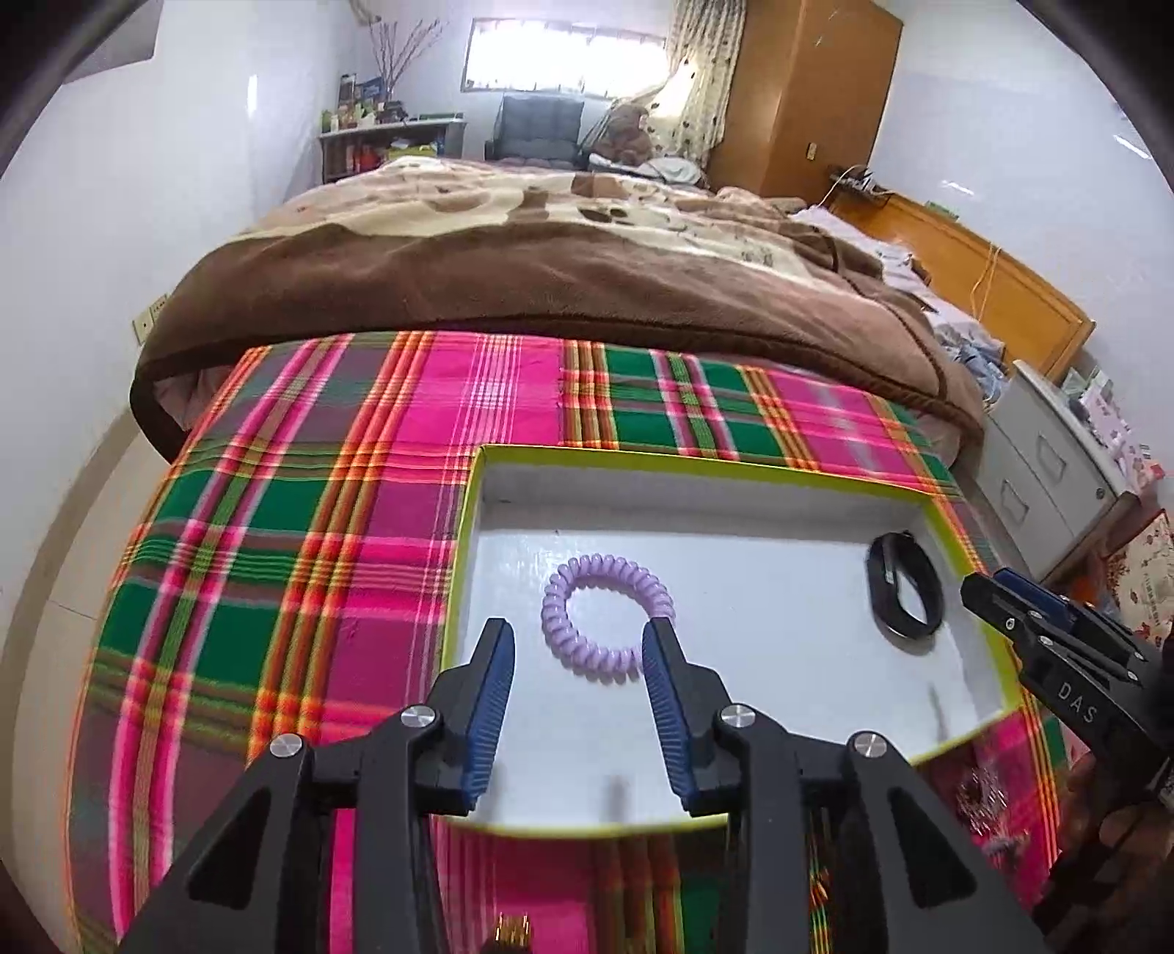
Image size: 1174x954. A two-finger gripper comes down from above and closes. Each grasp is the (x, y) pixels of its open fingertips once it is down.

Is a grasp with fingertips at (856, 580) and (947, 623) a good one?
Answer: Yes

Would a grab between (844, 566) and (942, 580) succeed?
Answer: No

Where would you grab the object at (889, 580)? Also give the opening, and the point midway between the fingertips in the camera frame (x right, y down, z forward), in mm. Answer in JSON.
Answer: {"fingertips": [[855, 569], [945, 625]], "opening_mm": 75, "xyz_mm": [182, 48, 204]}

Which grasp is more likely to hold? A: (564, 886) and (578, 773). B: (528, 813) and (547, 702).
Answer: A

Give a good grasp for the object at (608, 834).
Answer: [[583, 794], [584, 866]]

